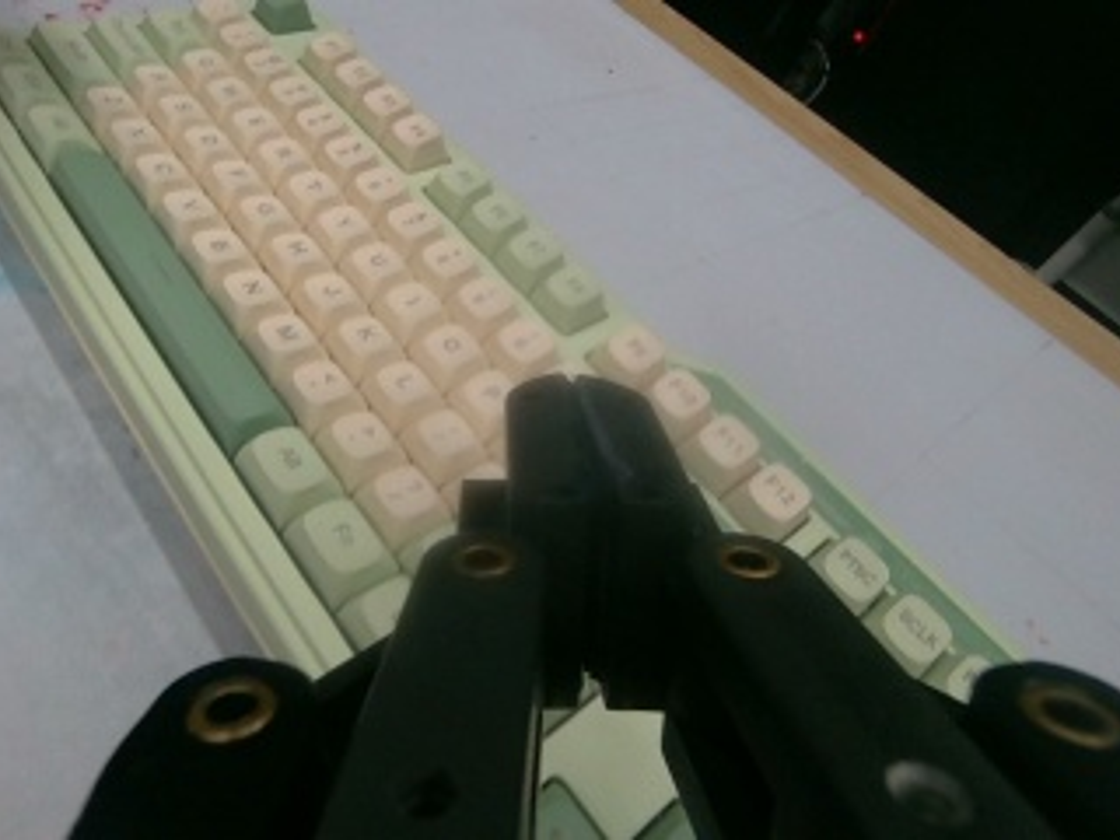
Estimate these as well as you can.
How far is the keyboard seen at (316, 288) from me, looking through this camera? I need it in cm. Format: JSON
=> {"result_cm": 21.4}
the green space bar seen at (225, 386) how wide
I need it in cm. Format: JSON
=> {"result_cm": 1.7}
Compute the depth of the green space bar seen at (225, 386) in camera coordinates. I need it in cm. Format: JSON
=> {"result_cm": 18.7}
